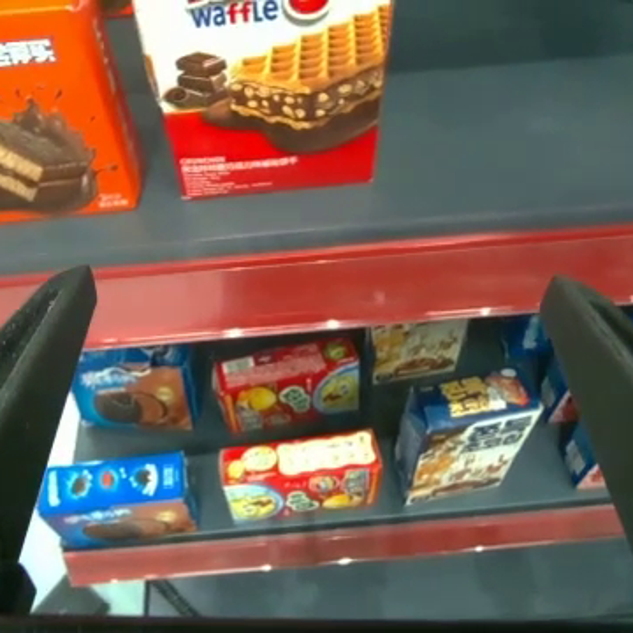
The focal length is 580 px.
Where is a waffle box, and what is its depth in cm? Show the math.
Position in the image: (266, 67)
Endpoints: (159, 99), (380, 99)
Size in pixels = 380 - 159 = 221 px
Real size ≈ 9.1 cm
Depth = focal length · real size / size in pixels = 580 · 9.1 / 221 = 23.9 cm
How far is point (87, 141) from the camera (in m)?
0.236
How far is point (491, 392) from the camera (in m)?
0.474
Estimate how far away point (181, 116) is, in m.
0.235
